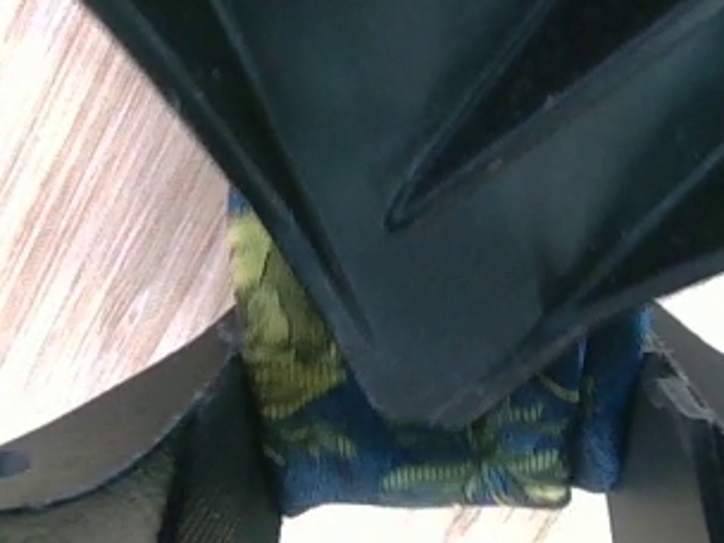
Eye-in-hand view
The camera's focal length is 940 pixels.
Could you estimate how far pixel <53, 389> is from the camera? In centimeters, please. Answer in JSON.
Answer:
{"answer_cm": 16.6}
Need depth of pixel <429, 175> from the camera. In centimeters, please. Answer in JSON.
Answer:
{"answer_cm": 7.6}
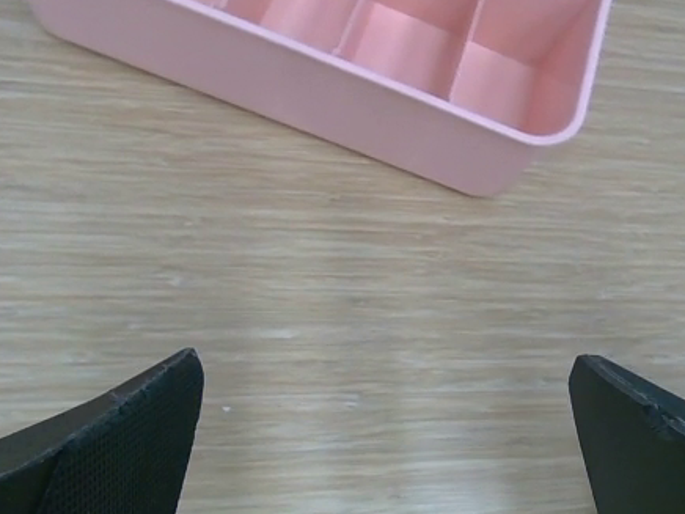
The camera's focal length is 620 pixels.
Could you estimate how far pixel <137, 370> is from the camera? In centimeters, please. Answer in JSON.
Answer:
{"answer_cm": 30.8}
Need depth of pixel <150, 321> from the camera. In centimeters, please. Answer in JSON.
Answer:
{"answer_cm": 31.8}
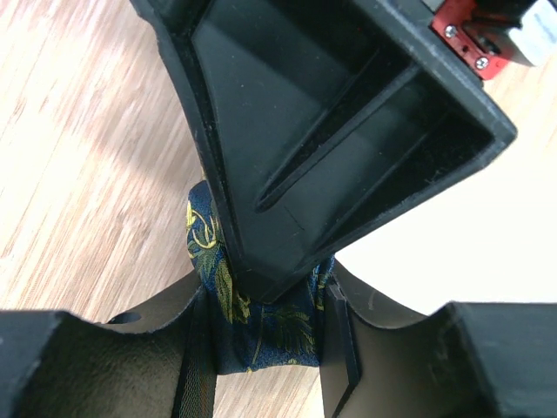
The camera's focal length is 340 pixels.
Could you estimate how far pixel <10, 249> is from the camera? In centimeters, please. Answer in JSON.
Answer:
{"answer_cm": 15.0}
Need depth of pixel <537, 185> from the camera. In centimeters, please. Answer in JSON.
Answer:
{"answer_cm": 15.2}
